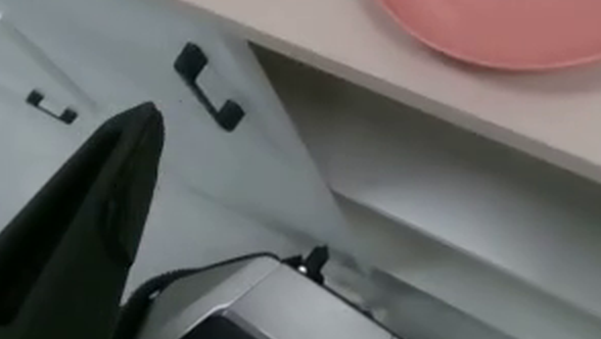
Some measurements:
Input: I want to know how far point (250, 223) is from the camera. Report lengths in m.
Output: Roughly 1.183 meters from the viewpoint.
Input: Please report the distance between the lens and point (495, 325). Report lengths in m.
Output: Maybe 0.896 meters.
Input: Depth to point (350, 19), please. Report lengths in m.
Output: I'd estimate 0.351 meters.
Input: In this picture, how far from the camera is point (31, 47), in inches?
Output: It's roughly 32.8 inches from the lens.
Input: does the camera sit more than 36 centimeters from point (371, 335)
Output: yep
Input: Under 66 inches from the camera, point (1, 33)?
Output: yep
